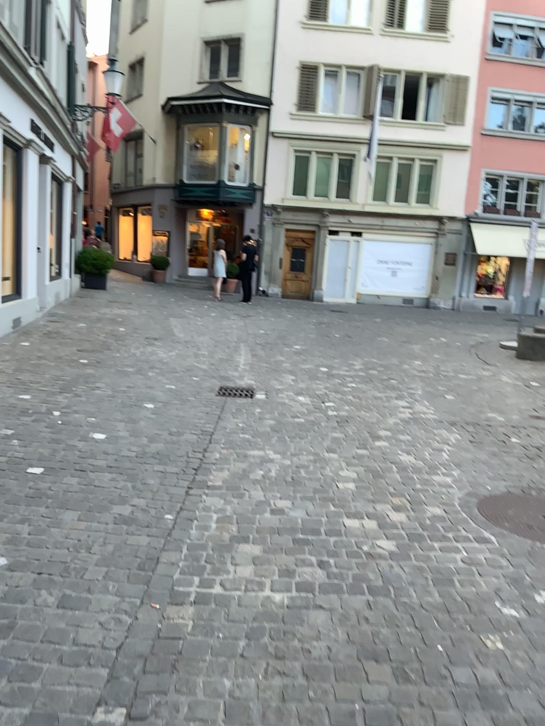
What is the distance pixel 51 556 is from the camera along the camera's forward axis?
2590mm

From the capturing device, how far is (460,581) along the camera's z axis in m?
2.62

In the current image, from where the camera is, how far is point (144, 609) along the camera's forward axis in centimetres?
226

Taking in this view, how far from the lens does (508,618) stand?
92.6 inches

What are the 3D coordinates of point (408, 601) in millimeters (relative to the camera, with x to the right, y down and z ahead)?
(552, 990, 2436)

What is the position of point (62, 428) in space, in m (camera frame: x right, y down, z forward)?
(-1.47, 0.52, 4.28)

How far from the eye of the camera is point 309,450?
14.0 feet

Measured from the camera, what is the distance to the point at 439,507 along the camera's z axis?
11.2 feet

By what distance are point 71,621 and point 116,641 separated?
0.20m

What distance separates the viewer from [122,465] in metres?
3.71

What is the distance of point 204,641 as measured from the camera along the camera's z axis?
211 cm

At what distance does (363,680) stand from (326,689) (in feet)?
0.43

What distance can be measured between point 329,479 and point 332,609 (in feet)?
4.66

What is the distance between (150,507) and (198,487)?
39cm

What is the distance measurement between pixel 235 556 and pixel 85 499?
3.09ft

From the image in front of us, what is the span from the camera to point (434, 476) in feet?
12.7

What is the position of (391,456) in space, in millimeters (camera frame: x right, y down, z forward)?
(838, 708, 4223)
